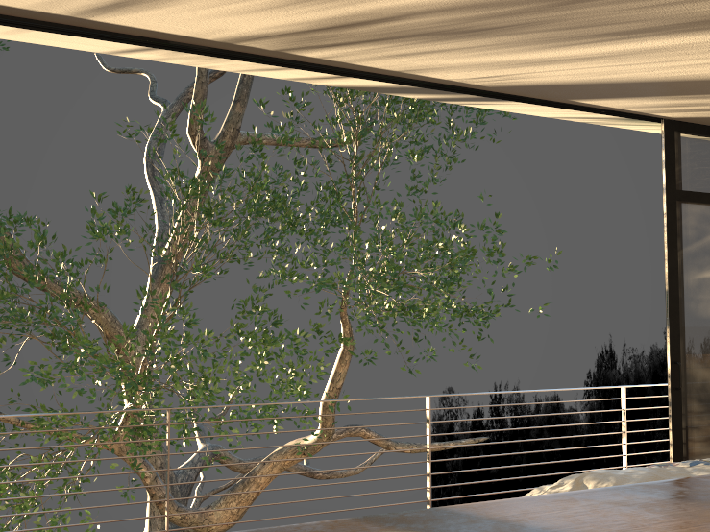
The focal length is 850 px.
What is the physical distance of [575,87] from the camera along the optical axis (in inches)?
165

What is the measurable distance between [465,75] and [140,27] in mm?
1510

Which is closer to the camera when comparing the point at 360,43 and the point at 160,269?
the point at 360,43

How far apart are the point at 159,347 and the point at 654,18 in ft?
21.7

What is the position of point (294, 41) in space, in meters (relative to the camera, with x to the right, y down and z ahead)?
(-0.25, -0.95, 3.63)

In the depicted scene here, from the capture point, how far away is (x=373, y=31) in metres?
3.27

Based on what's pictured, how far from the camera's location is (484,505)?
1107 mm

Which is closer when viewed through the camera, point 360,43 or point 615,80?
point 360,43

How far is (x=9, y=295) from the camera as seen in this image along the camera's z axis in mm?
7458

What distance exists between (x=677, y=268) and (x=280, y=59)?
8.85ft

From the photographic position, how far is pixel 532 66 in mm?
3726

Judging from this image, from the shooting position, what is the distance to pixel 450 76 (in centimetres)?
418

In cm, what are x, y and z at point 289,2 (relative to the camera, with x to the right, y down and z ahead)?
(-22, -90, 292)

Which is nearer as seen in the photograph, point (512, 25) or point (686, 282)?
point (512, 25)

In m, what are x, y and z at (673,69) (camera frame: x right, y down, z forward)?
(1.35, -0.83, 3.51)

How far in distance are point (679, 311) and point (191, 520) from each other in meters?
8.14

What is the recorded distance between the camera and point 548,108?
5084mm

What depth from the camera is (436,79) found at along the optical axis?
4303 millimetres

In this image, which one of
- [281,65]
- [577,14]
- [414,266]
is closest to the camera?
[577,14]

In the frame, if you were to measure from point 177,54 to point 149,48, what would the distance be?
0.15 meters

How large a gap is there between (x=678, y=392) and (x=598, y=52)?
2524 mm

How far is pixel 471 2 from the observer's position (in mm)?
2699

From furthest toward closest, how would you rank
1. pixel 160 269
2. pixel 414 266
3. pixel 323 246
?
pixel 160 269
pixel 323 246
pixel 414 266
